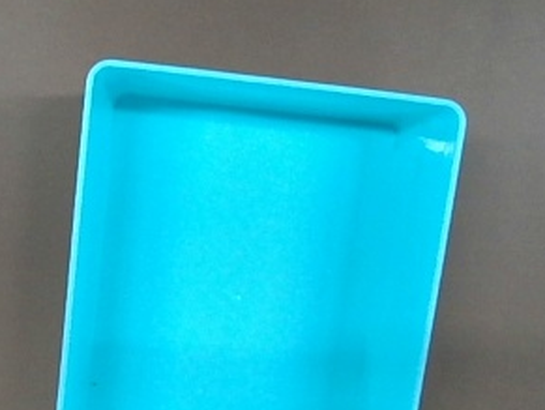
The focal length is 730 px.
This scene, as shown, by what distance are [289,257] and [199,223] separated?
0.075 metres

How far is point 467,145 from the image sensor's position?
1.912 ft

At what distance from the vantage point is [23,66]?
0.533 meters

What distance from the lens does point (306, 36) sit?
56.1 centimetres

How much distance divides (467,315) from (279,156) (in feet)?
0.639

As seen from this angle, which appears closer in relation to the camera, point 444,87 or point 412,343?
point 412,343

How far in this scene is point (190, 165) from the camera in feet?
1.817

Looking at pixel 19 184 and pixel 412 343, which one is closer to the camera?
pixel 412 343

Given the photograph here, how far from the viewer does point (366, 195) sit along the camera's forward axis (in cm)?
57.4

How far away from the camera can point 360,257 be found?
1.884 feet

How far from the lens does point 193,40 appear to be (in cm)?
55.0

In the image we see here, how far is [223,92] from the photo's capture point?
49.7 centimetres

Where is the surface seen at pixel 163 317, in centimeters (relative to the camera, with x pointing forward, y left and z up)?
(55.7, 8.5, -8.8)

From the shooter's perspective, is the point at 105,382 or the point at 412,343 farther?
the point at 105,382

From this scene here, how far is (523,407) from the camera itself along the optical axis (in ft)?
1.975

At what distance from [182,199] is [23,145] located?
128 mm

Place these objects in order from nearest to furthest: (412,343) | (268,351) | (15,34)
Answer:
(412,343) < (15,34) < (268,351)

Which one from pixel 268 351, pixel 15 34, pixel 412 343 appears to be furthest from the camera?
pixel 268 351

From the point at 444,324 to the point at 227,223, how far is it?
0.190 m

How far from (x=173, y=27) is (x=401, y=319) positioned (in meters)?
0.269

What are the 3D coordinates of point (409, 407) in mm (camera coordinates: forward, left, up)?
(491, -91, -136)

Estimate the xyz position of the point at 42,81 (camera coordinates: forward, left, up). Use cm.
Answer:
(53.6, 17.3, 9.3)

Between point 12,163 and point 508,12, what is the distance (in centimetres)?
38.9
